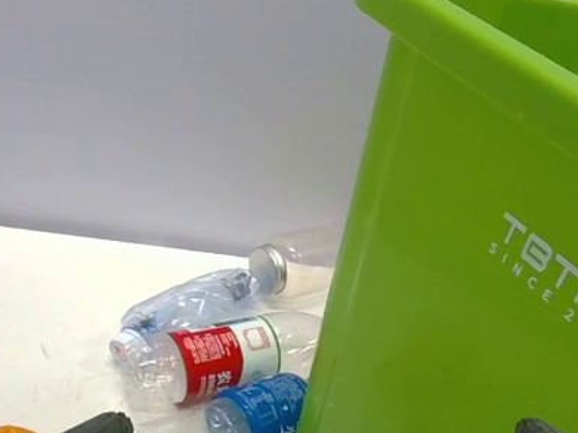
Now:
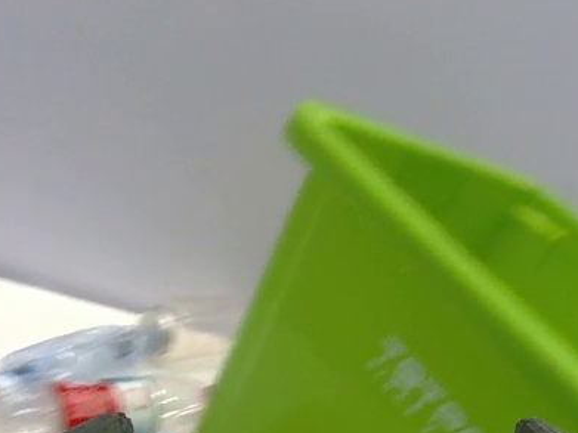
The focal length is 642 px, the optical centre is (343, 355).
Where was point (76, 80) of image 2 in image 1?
[147, 17]
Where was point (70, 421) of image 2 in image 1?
[191, 368]
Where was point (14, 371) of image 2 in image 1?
[137, 325]
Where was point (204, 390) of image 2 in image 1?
[320, 323]
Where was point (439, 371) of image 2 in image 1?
[576, 241]
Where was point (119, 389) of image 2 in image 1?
[233, 332]
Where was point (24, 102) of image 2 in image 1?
[102, 52]
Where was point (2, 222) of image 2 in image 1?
[106, 182]
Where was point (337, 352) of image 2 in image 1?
[450, 243]
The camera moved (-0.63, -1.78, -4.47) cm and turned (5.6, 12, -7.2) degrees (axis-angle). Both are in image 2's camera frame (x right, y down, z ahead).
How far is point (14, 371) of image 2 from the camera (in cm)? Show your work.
In image 1: (137, 325)
Lens distortion: small
Corrected for the turn = (137, 325) rotated by (-5.6, -12, 7.2) degrees = (-22, 351)
Parallax in x = -22 - 14 = -36 px
Pixels from centre = -22 - 343 = -365 px
Depth = (focal length * move right - pixels from centre * move ahead) / parallax = (642 * (-0.63) - (-365) * (-4.47)) / (-36) = (-404.46 - 1631.55) / (-36) = -2036.01 / (-36) = 56.6 cm
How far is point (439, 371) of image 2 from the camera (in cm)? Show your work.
In image 1: (576, 241)
Lens distortion: small
Corrected for the turn = (576, 241) rotated by (-5.6, -12, 7.2) degrees = (439, 329)
Parallax in y = 329 - 371 = -42 px
Pixels from centre = 329 - 355 = -26 px
Depth = (focal length * move down - pixels from centre * move ahead) / parallax = (642 * (-1.78) - (-26) * (-4.47)) / (-42) = (-1142.76 - 116.22) / (-42) = -1258.98 / (-42) = 30.0 cm
